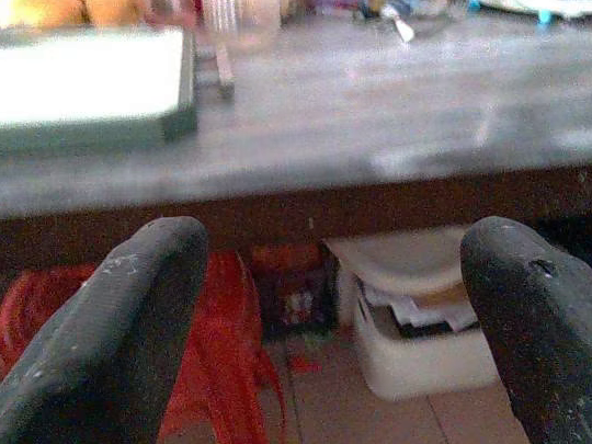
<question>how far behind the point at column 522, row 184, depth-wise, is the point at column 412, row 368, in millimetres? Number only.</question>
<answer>546</answer>
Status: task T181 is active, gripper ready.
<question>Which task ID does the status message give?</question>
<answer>The status message gives task ID T181.</answer>
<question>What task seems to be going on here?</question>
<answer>The open gripper seems to be approaching a cluttered table, but the exact task isn't clear.</answer>
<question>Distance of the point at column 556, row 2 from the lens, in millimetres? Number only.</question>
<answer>650</answer>
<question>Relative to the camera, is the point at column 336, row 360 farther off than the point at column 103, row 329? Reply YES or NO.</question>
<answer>YES</answer>
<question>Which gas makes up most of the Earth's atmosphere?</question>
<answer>Nitrogen makes up most of the Earth's atmosphere.</answer>
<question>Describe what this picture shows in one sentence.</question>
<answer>A blurry view past two dark gripper fingers shows a cluttered grey tabletop, with a red plastic chair and a white container holding papers on the tiled floor below.</answer>
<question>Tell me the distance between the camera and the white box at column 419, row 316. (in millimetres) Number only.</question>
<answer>802</answer>
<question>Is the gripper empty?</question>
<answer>Yes, it is empty.</answer>
